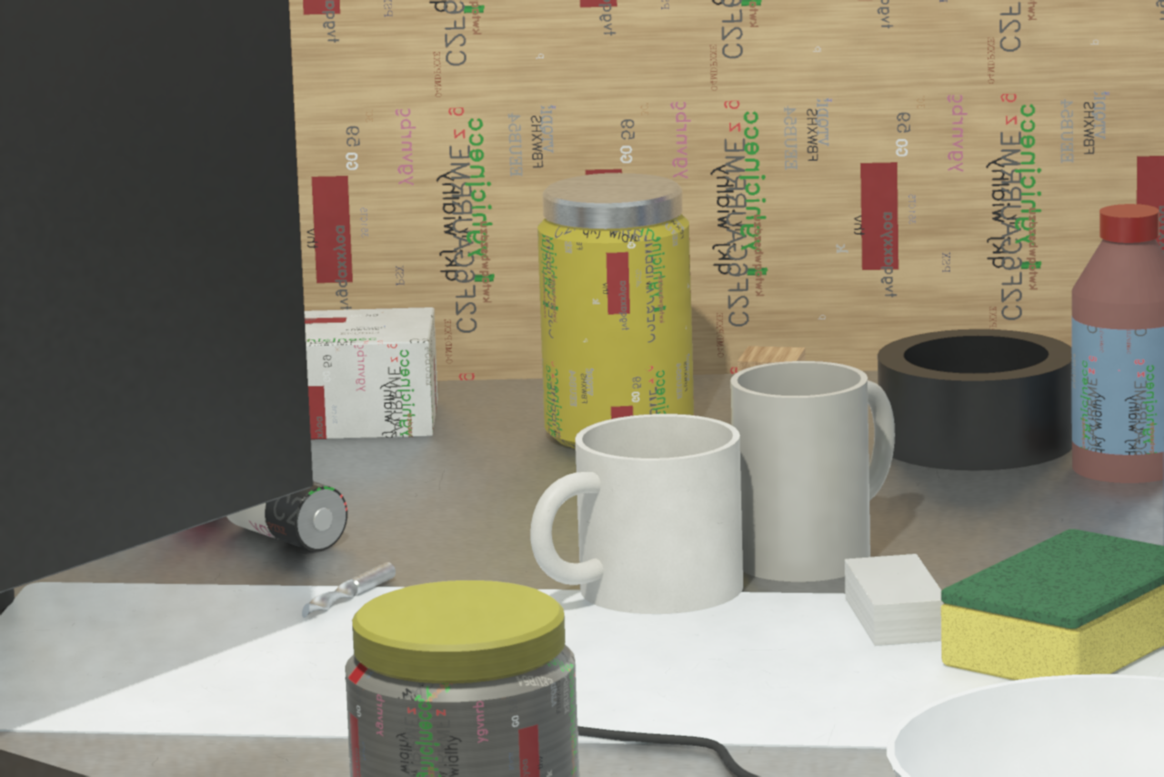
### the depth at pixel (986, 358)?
240 cm

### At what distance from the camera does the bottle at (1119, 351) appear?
227 cm

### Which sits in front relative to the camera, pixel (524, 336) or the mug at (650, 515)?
the mug at (650, 515)

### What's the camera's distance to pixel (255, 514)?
223 cm

